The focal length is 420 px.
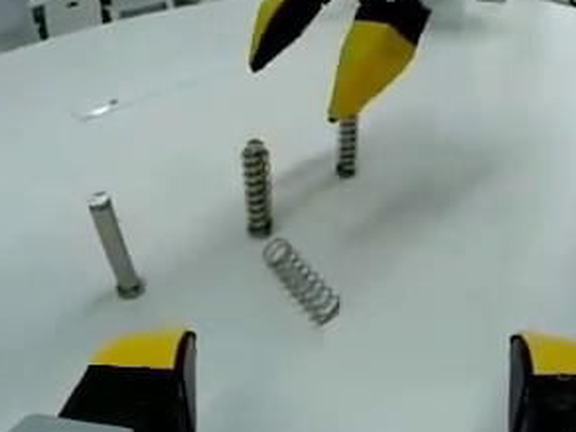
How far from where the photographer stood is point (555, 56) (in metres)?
0.59

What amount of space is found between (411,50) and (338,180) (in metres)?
0.14

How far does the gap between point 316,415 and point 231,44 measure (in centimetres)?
60.8

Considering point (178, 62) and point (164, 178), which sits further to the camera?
point (178, 62)

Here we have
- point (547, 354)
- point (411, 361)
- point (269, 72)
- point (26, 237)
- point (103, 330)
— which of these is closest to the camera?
point (547, 354)

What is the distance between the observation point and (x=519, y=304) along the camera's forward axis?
0.19 meters

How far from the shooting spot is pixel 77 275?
221 millimetres

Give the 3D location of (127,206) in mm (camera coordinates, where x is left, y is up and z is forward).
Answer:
(112, 4, 277)

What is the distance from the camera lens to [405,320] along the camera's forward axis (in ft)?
0.62

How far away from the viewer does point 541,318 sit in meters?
0.18

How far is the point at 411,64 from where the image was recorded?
1.730 feet

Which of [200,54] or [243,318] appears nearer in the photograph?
[243,318]

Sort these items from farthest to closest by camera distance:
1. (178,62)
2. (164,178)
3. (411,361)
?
(178,62), (164,178), (411,361)

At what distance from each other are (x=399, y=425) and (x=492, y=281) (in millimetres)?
99

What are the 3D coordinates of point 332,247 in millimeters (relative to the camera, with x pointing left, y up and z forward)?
(-25, -18, 237)

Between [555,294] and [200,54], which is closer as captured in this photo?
[555,294]

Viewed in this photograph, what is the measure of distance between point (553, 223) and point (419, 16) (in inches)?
6.64

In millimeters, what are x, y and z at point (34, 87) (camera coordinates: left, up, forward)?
(386, 167, 519)

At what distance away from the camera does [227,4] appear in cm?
104.6

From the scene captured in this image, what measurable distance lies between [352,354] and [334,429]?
0.04 m

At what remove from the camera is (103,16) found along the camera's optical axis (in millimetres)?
2455

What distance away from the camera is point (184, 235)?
0.25m

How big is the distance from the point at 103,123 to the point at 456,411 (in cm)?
39.5
